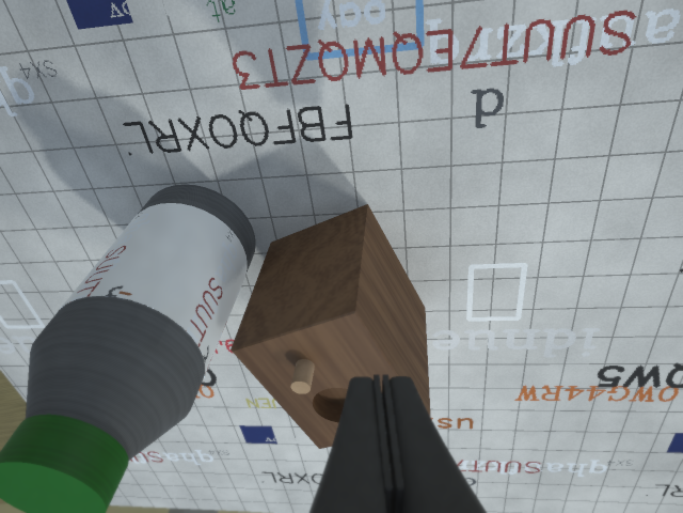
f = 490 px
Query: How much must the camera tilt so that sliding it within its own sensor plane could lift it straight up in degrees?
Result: 53
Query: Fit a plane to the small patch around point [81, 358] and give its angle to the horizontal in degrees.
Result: 62
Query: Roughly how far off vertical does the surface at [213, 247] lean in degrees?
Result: 0
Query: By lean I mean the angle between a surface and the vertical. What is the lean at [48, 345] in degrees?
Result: 28
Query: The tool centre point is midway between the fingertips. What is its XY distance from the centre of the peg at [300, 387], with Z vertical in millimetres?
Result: 37
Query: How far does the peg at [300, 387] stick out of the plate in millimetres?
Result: 9
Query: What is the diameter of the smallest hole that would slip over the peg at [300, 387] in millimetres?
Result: 6
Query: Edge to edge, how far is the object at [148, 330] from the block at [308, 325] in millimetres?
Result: 7
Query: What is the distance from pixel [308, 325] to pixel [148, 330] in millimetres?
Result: 47
